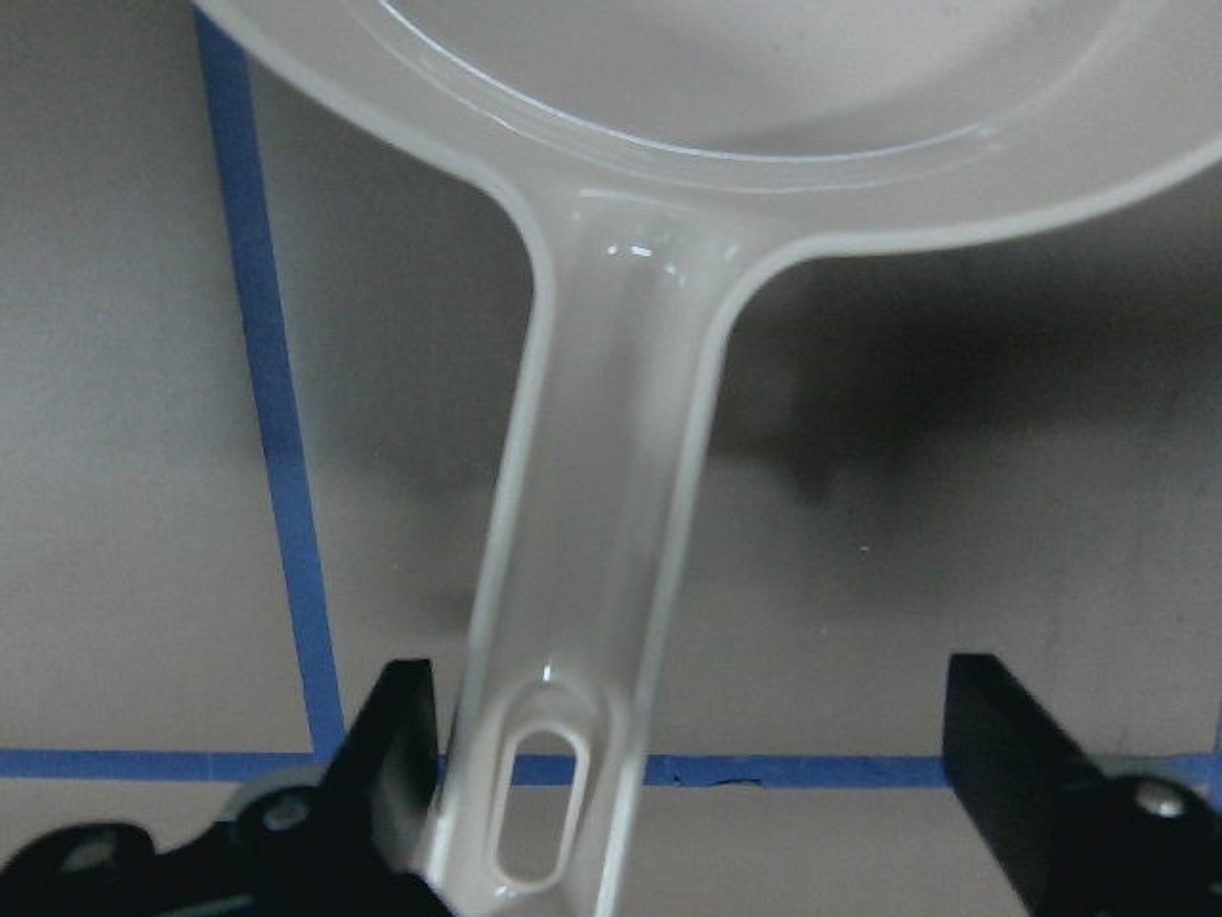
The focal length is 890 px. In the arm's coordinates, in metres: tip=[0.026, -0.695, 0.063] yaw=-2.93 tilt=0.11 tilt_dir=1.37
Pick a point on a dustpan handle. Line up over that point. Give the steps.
Dustpan handle: at (575, 575)
Where the gripper would land: (690, 539)
Gap right in the picture ≈ -0.022 m
Gap up in the picture ≈ 0.013 m (measured in the arm's xy plane; from this camera angle, the point appears below the landing spot)
Picture right, in the arm's axes = (cos(yaw), sin(yaw)) = (cos(-2.93), sin(-2.93)) = (-0.978, -0.210)
Picture up, in the arm's axes = (-sin(yaw), cos(yaw)) = (0.210, -0.978)
Move = gap right · picture right + gap up · picture up = -0.022 · (-0.978, -0.210) + 0.013 · (0.210, -0.978) = (0.024, -0.008) m
New position = tip + move = (0.026, -0.695) + (0.024, -0.008) = (0.050, -0.703) m
Distance to move = √(0.024² + (-0.008)²) = 0.025 m
Lined up before the move (within 0.02 m)? 0.025 ≥ 0.02, so no
